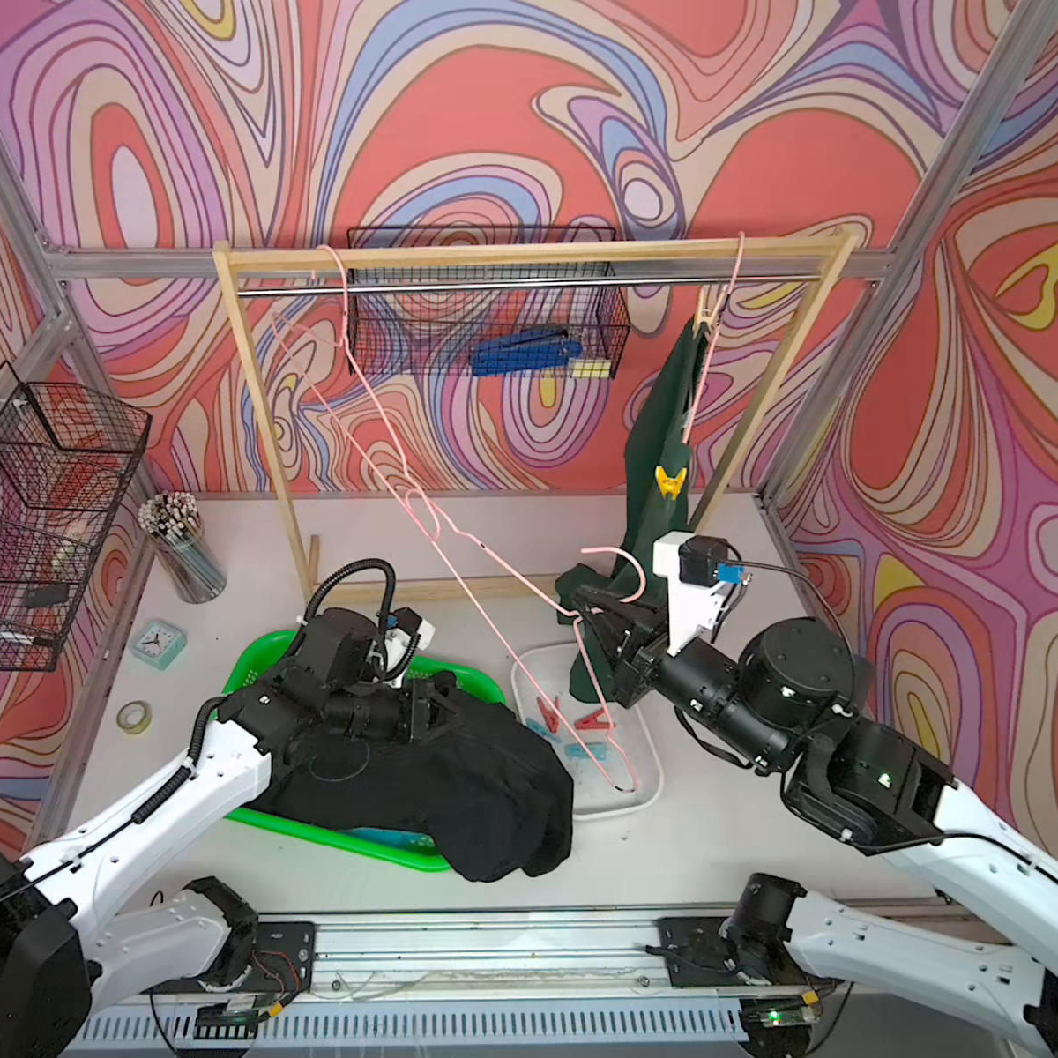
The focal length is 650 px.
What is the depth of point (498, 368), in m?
0.859
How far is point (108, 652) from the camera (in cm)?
107.1
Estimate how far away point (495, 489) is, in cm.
127.1
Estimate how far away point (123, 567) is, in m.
1.172
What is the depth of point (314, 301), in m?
0.983
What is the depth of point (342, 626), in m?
0.615
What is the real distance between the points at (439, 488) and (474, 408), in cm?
19.4
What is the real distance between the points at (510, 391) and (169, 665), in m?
0.714
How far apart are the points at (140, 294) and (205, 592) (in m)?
0.462
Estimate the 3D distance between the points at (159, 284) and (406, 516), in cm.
57.0
